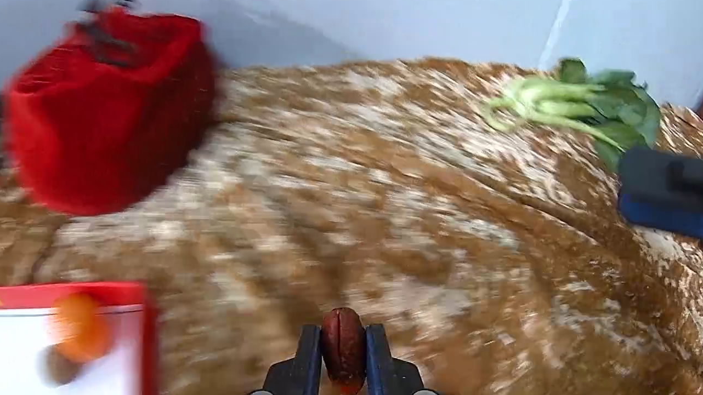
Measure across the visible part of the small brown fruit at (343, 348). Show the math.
Actual size: about 3.1 cm
Edge pixels: (343, 307), (343, 393)
Size in pixels = 393 - 307 = 86 px
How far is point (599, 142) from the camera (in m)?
0.242
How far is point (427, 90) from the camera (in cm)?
26.0
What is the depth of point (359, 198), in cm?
19.6
